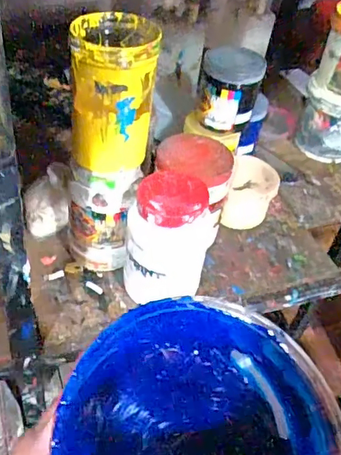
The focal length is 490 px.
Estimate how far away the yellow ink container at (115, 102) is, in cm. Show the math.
Endpoints: (115, 11), (115, 172)
Physical span ≈ 18.0 cm
Span in the image = 172 − 11 = 161 px
Depth = focal length × physical span ÷ span in the image = 490 × 18.0 ÷ 161 = 54.8 cm
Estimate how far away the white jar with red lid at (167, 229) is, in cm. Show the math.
Endpoints: (169, 171), (160, 300)
Physical span ≈ 16.1 cm
Span in the image = √((169 − 160)² + (300 − 171)²) = 129 px
Depth = focal length × physical span ÷ span in the image = 490 × 16.1 ÷ 129 = 61.2 cm
